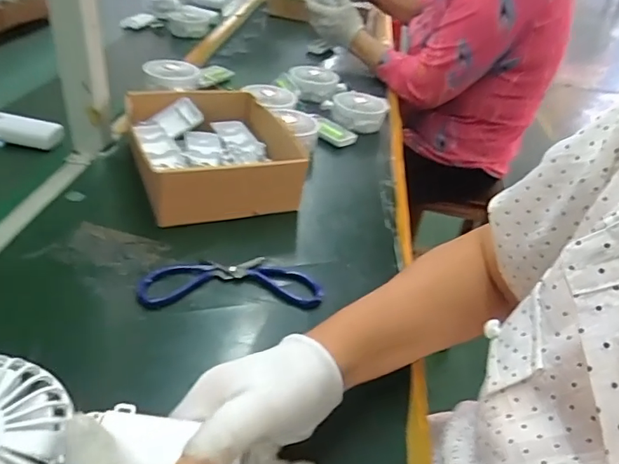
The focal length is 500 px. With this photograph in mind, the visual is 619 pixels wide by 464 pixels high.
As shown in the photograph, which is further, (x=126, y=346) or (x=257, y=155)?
(x=257, y=155)

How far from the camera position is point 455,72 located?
0.930 meters

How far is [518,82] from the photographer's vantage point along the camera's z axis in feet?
3.172

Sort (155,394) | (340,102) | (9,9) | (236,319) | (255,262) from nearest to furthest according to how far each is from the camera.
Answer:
1. (155,394)
2. (236,319)
3. (255,262)
4. (340,102)
5. (9,9)

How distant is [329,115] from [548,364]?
0.663 m

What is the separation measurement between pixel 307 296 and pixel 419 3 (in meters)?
1.077

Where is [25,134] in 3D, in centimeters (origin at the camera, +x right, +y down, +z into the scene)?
(-36.9, -12.6, 65.1)

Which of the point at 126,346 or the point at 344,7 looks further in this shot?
the point at 344,7

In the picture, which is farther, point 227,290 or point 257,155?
point 257,155

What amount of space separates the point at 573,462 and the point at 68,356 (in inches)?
14.07

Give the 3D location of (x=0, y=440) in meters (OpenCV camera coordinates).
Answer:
(-0.159, 0.107, 0.258)

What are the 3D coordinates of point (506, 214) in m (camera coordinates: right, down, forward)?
(0.140, -0.012, 0.356)

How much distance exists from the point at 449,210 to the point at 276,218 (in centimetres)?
67.9

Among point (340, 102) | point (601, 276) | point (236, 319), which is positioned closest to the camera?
point (601, 276)

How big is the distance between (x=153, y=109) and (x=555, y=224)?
1.740 ft

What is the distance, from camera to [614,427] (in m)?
0.187

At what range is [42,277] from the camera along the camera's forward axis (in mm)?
457

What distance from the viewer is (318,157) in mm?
737

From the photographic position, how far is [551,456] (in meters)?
0.225

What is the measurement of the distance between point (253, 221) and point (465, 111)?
621 mm

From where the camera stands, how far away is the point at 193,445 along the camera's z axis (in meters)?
0.276

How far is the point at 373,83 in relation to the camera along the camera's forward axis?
1047 millimetres

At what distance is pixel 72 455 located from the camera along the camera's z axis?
0.842 ft
